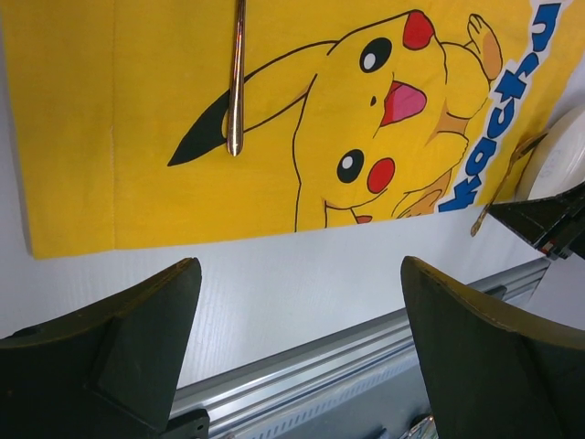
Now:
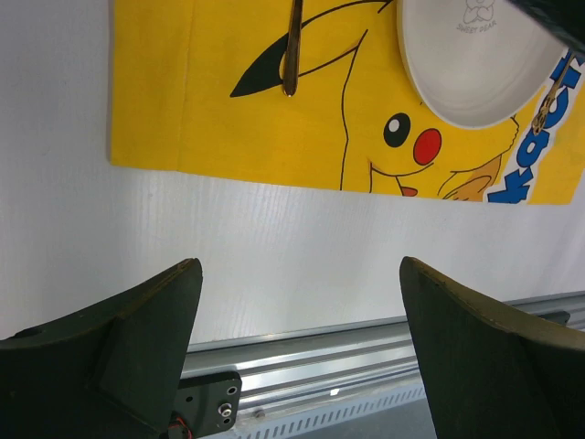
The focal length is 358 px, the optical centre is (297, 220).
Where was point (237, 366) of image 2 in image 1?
[204, 403]
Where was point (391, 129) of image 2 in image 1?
[345, 166]
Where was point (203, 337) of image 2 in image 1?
hidden
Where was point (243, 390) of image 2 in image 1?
[212, 421]
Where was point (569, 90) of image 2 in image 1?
[516, 100]
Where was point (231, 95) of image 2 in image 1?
[169, 164]
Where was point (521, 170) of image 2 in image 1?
[469, 178]
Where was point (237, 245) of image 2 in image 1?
hidden
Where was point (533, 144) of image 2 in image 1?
[481, 153]
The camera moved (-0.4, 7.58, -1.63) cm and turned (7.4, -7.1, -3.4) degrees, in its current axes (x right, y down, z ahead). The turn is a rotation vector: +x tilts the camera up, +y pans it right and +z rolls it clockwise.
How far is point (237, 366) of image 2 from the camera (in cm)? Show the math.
Match in image 1: (204, 403)
Lens distortion: small
Corrected for the turn = (204, 403) rotated by (-7.4, 7.1, 3.4) degrees = (232, 455)
Disparity in y = 455 - 366 = 89 px
Pixels from centre = 455 - 220 = 235 px
Depth = (focal length * move down - pixels from centre * move ahead) / disparity = (358 * 7.58 - 235 * (-1.63)) / 89 = (2713.64 - (-383.05)) / 89 = 3096.69 / 89 = 34.8 cm
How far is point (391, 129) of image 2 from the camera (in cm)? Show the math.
Match in image 1: (345, 166)
Lens distortion: small
Corrected for the turn = (345, 166) rotated by (-7.4, 7.1, 3.4) degrees = (392, 216)
Disparity in y = 216 - 129 = 87 px
Pixels from centre = 216 - 220 = -4 px
Depth = (focal length * move down - pixels from centre * move ahead) / disparity = (358 * 7.58 - (-4) * (-1.63)) / 87 = (2713.64 - 6.52) / 87 = 2707.12 / 87 = 31.1 cm
